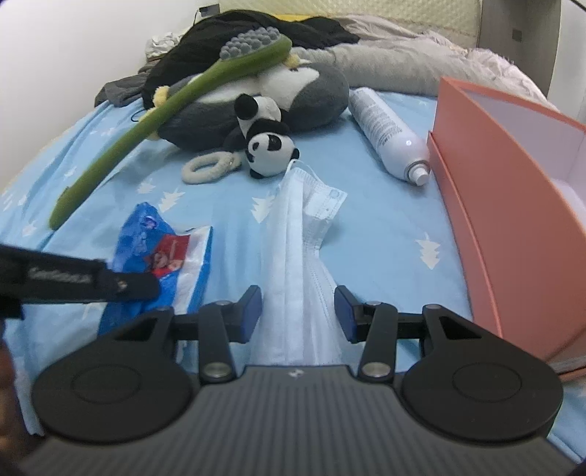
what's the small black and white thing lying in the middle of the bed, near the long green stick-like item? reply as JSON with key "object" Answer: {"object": "panda plush"}
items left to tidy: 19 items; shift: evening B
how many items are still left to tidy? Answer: There are 19 items left to tidy.
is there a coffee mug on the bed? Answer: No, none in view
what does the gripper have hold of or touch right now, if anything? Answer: white cloth, between the fingers
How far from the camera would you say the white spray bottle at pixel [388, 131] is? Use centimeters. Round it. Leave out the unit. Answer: 31
